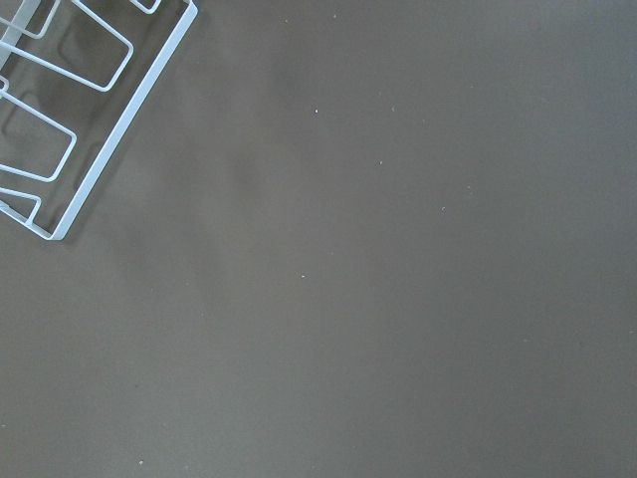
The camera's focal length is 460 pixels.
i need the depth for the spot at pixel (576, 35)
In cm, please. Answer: 35.2 cm
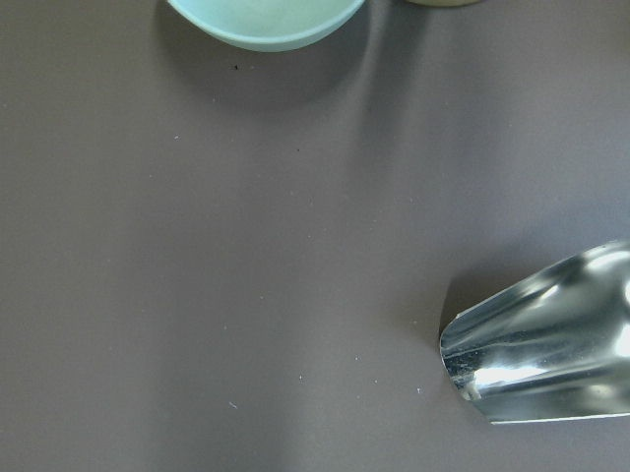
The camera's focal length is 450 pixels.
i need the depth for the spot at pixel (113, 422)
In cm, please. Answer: 29.4 cm
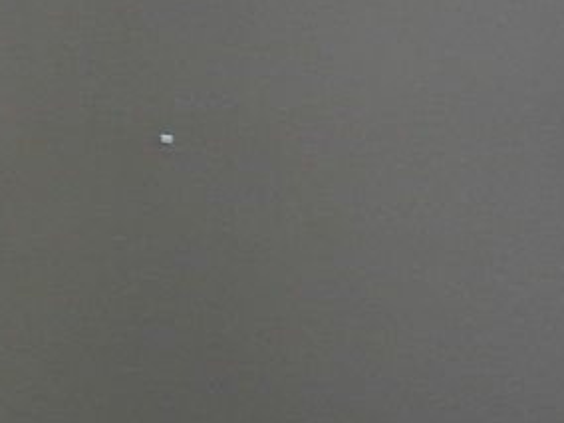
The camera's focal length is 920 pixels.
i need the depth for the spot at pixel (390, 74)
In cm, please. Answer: 34.0 cm
